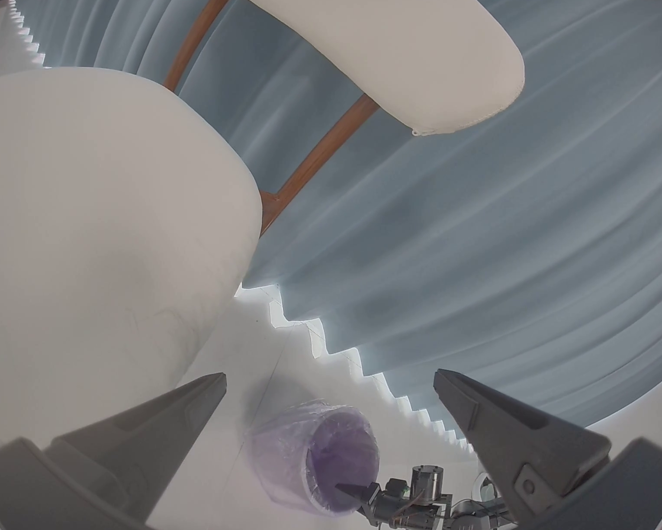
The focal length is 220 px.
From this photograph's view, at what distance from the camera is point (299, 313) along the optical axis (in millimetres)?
724

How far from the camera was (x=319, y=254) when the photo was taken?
60.4cm

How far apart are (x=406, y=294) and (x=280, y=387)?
49.1 cm

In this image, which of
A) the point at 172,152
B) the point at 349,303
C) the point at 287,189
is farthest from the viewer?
the point at 349,303

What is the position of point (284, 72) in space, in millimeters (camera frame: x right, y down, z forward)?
(-86, -363, 335)

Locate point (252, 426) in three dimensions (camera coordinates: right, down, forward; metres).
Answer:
(-0.212, 0.440, 0.507)

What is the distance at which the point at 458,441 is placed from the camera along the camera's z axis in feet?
3.653

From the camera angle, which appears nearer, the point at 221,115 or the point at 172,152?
the point at 172,152

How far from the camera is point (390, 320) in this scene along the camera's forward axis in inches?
27.80

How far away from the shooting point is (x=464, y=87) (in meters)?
0.136

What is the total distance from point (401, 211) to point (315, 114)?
28.4 centimetres

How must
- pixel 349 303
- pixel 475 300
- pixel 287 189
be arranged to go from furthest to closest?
pixel 349 303, pixel 475 300, pixel 287 189

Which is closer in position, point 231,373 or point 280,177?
point 280,177

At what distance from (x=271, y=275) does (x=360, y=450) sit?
55.8 cm

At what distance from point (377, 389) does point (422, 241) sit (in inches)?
29.13

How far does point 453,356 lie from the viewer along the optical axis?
72.1cm

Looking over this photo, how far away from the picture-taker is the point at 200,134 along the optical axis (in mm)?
241

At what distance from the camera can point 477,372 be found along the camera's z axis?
2.360 ft

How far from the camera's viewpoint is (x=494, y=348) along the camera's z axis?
0.669 meters

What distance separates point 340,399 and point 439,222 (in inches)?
27.38

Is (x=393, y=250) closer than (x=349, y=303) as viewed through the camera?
Yes

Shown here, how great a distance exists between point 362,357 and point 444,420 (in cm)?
71.7

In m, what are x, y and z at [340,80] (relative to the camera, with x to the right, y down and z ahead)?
(0.018, -0.306, 0.306)
